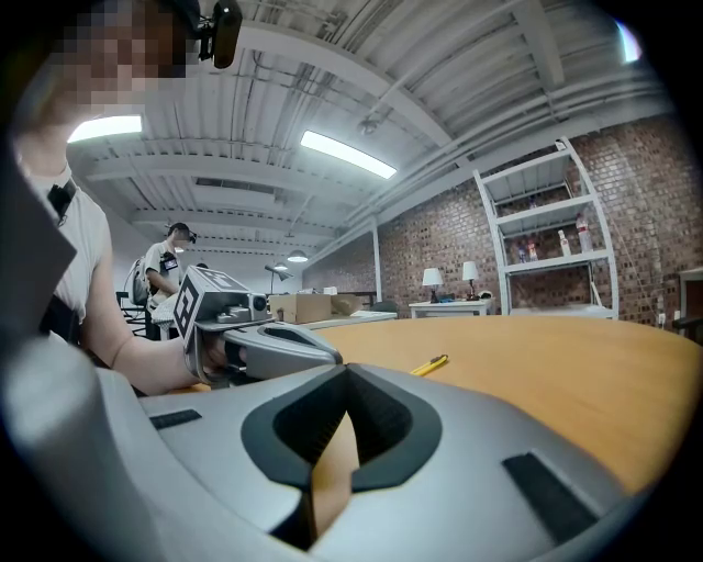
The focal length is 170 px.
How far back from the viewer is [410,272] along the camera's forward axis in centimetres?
268.0

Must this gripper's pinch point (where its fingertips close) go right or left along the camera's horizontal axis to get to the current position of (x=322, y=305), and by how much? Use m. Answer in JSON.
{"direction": "left", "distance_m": 0.141}

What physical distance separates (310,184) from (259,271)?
313.9 cm

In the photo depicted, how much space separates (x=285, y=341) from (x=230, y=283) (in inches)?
4.63

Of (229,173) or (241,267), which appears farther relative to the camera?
(241,267)

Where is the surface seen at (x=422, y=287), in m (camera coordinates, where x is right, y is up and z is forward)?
(1.096, -0.142, 2.481)

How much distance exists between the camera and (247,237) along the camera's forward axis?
411.7cm

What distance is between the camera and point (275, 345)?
117mm

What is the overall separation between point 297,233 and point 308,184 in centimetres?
170.0

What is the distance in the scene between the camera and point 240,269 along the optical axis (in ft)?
13.710

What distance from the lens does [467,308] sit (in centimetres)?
127.7

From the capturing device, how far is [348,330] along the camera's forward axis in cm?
62.1

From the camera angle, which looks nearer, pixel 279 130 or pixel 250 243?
pixel 279 130

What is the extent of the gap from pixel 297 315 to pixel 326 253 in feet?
14.460

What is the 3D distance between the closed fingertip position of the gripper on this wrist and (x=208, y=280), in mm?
158

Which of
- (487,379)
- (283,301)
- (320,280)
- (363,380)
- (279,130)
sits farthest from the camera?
(320,280)

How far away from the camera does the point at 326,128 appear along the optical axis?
63.71 inches

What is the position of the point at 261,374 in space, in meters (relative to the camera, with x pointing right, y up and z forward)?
(-0.072, -0.078, 0.112)

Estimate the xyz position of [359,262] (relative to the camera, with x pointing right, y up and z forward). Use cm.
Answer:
(17.5, 35.2, 384.6)

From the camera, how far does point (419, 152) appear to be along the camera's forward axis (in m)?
2.006

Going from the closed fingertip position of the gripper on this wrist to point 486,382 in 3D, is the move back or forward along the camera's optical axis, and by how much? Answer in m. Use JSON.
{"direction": "forward", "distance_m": 0.053}

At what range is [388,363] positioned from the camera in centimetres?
28.6

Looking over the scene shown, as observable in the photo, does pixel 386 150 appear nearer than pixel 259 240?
Yes

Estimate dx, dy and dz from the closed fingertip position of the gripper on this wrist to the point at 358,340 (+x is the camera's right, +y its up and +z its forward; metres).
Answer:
(0.026, -0.133, 0.367)

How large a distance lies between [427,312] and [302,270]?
397.3 cm

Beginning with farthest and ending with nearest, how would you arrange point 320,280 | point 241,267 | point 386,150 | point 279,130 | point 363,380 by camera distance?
point 320,280, point 241,267, point 386,150, point 279,130, point 363,380

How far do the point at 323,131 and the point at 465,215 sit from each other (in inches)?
83.79
